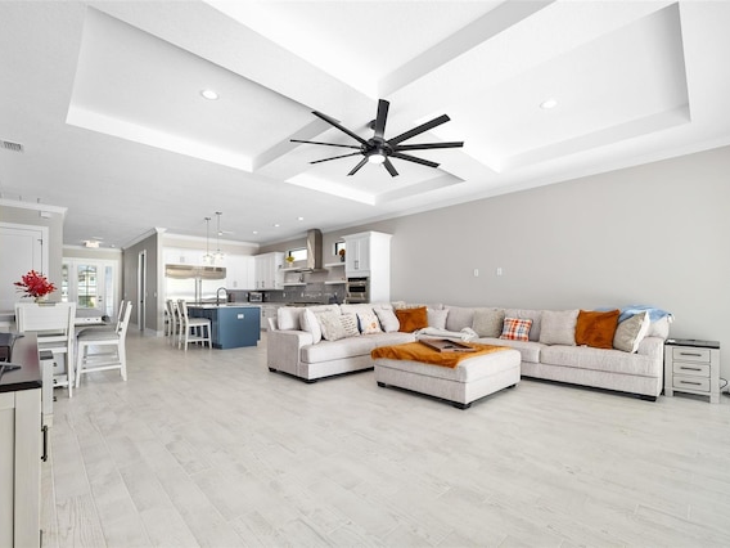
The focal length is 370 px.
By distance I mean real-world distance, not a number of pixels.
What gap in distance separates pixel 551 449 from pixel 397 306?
170 inches

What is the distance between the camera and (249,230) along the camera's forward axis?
935 cm

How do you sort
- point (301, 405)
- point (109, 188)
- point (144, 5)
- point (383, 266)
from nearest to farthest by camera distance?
1. point (144, 5)
2. point (301, 405)
3. point (109, 188)
4. point (383, 266)

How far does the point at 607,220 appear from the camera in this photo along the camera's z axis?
4.76m

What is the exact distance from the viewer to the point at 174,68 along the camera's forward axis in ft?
9.28

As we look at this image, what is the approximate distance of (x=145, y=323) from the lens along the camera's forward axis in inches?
400

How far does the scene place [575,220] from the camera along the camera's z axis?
5041 millimetres

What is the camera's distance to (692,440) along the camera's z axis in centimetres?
268

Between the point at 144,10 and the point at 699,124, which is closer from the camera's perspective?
the point at 144,10

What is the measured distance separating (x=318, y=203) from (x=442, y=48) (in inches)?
167

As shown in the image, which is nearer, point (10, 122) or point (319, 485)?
point (319, 485)

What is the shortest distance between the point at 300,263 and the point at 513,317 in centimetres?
626

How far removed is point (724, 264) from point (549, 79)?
2845 mm

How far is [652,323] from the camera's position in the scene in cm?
411

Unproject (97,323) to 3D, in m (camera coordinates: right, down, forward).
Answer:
(-3.22, 0.59, 4.50)

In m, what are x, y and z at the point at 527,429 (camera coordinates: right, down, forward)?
(1.26, 1.20, 2.90)

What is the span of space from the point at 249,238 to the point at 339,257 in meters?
3.46

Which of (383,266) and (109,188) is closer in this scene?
(109,188)

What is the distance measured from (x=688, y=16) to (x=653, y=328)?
3.09 m

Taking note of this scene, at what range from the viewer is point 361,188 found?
634 cm

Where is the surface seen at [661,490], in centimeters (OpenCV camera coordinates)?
(160, 117, 201)

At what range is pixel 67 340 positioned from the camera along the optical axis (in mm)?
3972

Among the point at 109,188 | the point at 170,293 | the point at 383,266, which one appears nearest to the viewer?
the point at 109,188
